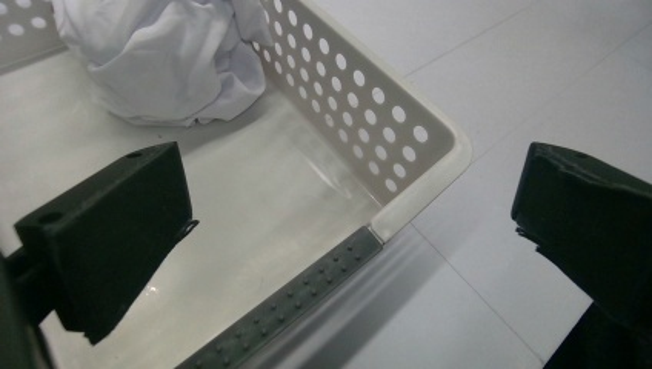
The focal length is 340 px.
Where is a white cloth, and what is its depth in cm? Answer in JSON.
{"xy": [163, 49], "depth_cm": 17.6}
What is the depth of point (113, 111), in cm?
21.0
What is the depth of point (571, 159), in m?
0.076
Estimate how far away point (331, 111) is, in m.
0.213
